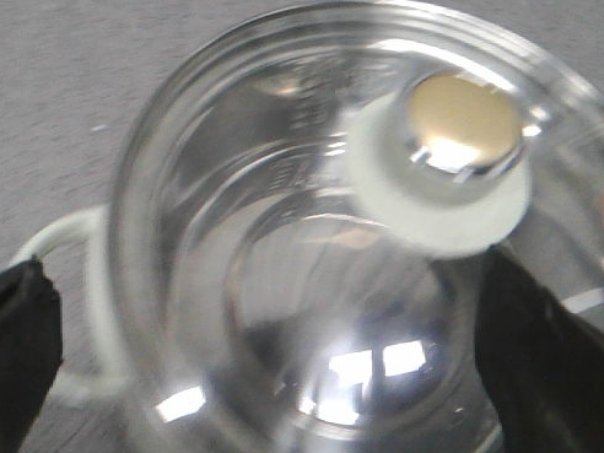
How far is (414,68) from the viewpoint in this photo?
1.016 feet

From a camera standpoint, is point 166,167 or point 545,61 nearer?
point 166,167

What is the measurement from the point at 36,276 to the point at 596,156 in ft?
0.867

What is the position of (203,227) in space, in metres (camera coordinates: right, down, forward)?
(-0.051, 0.001, 0.311)

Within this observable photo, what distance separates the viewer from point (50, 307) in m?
0.094

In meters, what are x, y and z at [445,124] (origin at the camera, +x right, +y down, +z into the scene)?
(0.046, -0.033, 0.193)

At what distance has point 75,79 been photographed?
1.385 ft

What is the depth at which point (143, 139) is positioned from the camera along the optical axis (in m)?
0.246

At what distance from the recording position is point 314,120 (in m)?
0.334

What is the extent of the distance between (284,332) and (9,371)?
238mm

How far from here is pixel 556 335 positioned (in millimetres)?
83

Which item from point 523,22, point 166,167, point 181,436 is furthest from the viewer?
point 523,22

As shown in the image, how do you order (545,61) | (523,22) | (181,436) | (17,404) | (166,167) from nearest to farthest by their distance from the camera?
(17,404) → (181,436) → (166,167) → (545,61) → (523,22)

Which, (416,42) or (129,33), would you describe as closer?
(416,42)

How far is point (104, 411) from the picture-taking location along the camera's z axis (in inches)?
12.71

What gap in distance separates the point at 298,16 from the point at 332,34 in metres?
0.021

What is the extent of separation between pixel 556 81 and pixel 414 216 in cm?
13.7

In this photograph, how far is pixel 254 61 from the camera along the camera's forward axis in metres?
0.292

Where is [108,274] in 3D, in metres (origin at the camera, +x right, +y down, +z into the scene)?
(-0.068, 0.017, 0.211)

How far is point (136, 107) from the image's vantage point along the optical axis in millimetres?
418

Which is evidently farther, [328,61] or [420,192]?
[328,61]

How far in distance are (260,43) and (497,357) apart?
0.739 ft

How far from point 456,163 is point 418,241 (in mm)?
30
